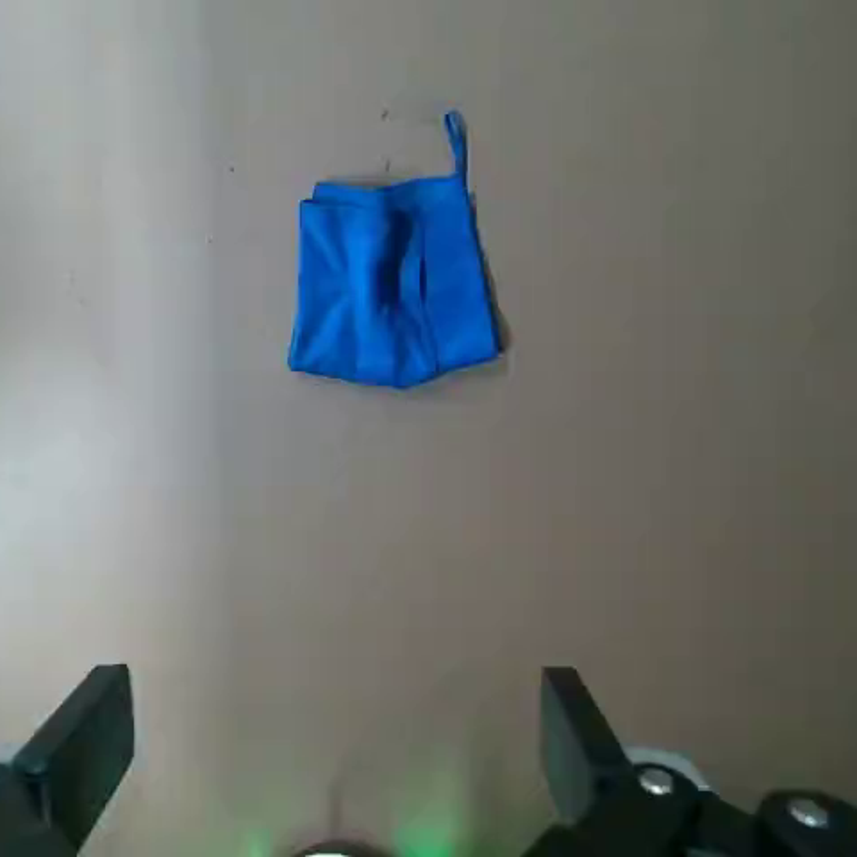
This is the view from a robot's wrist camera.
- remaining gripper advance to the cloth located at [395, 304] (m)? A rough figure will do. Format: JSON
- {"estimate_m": 0.39}
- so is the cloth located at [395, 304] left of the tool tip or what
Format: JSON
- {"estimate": false}
